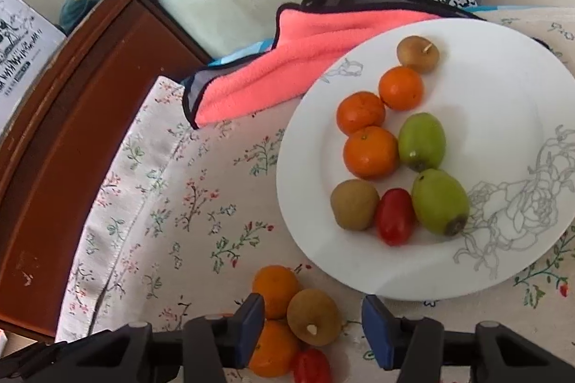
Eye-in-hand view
<question>Find the distance between the brown fruit at [313, 322] and the white plate at [524, 103].
(A) 34 centimetres
(B) 4 centimetres
(C) 17 centimetres
(D) 9 centimetres</question>
<answer>(C)</answer>
<question>Would you mind estimating how wide the brown fruit is?
(A) 2 centimetres
(B) 3 centimetres</question>
<answer>(B)</answer>
<question>The red tomato at [312, 372] to the pink towel at [296, 62], how far?
(A) 24 centimetres
(B) 52 centimetres</question>
<answer>(A)</answer>
